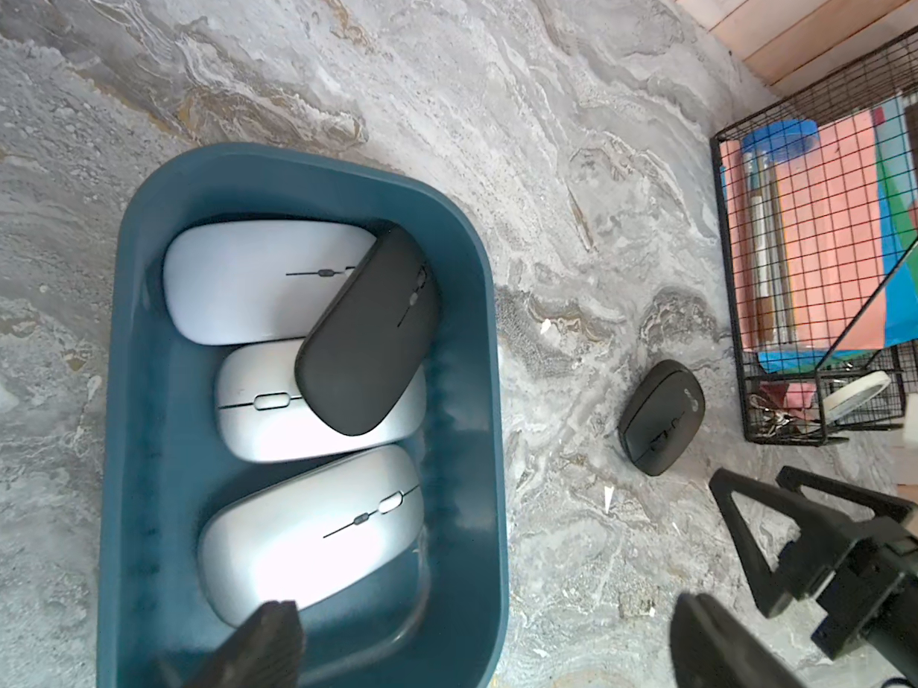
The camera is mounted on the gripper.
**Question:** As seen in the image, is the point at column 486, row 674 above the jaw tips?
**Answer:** no

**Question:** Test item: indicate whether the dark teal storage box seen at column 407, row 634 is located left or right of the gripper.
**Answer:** left

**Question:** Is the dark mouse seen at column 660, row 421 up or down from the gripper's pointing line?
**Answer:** down

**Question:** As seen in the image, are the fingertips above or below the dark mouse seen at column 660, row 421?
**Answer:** below

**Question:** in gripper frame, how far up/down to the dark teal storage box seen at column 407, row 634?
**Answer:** 18.0 centimeters down

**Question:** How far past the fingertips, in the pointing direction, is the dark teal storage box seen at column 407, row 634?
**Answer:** approximately 11.5 centimeters

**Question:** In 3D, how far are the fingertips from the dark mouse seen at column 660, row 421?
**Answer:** approximately 32.3 centimeters

